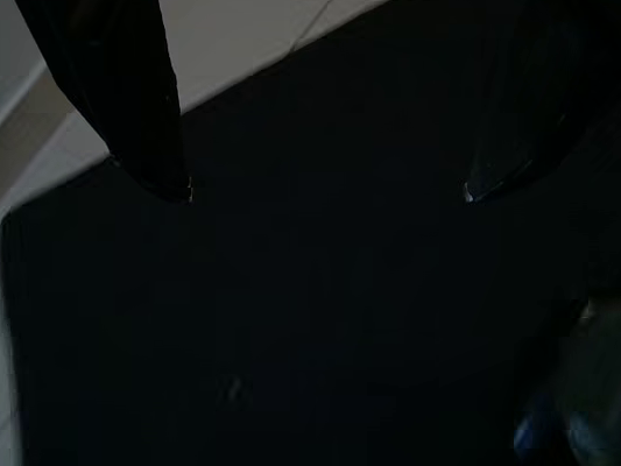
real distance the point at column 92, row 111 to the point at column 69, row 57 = 1cm
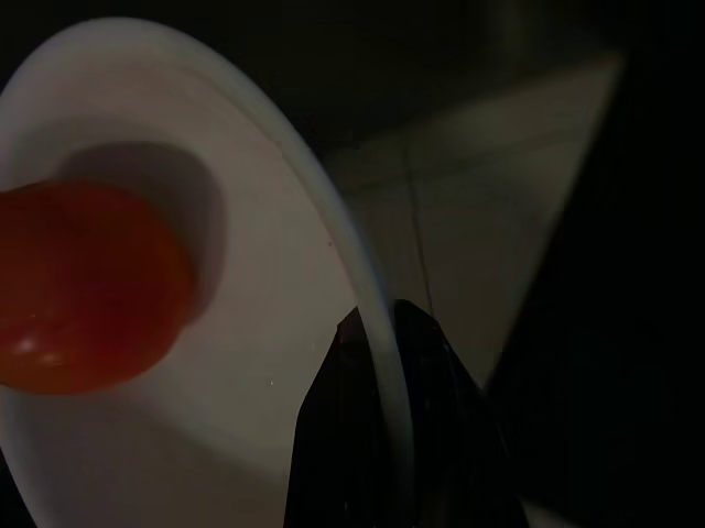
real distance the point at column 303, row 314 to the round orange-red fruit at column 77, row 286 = 6cm
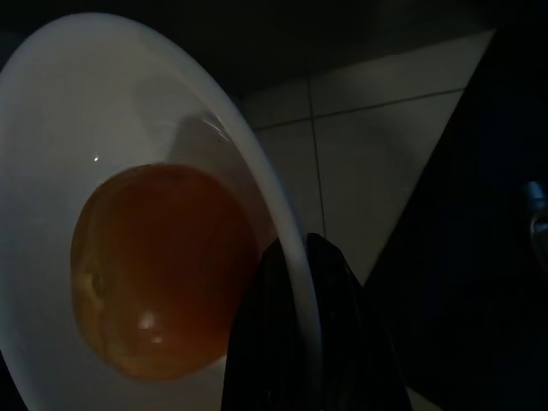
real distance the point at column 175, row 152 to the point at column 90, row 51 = 4cm
